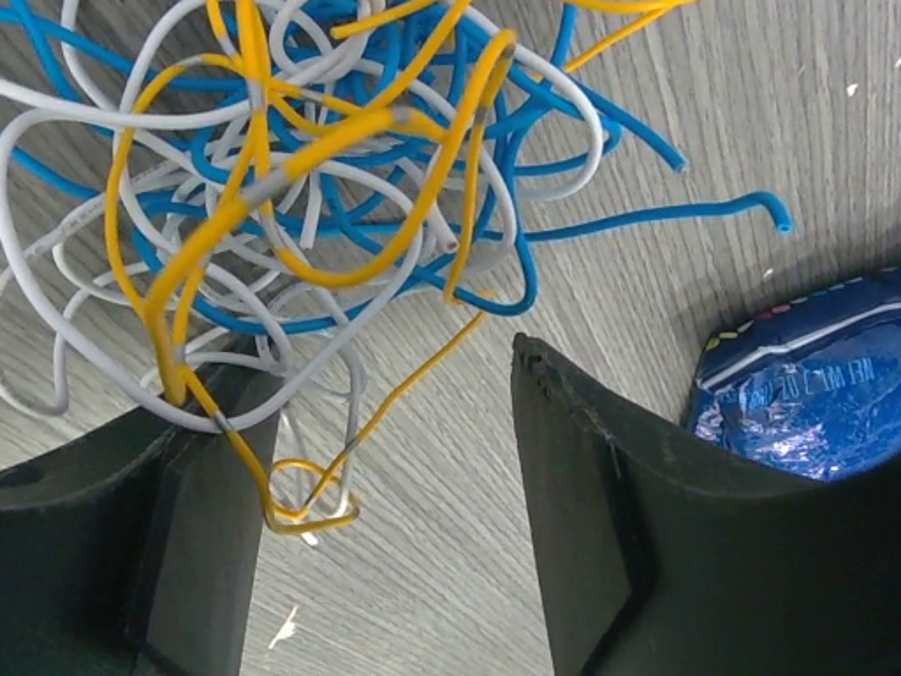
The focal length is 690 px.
Q1. Relative to my fingertips, how far to the side is the crinkled blue foil chip bag seen at (x=849, y=375) in cm?
A1. right 12.6

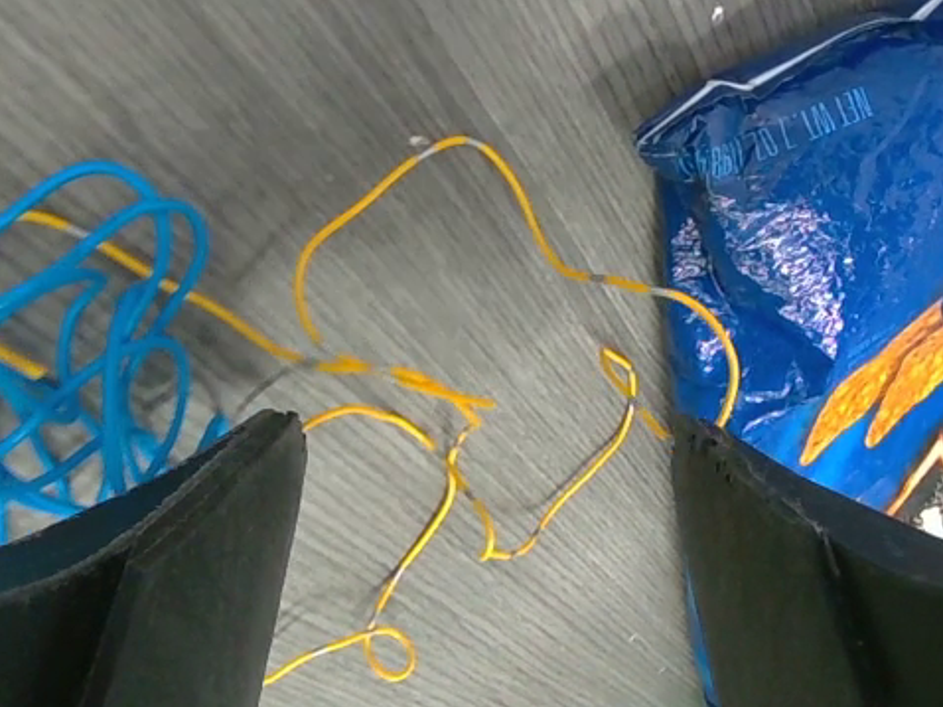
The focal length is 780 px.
Q2. Relative to my fingertips, how far to the side is the blue chip bag seen at (x=898, y=196) in cm?
A2. right 8.9

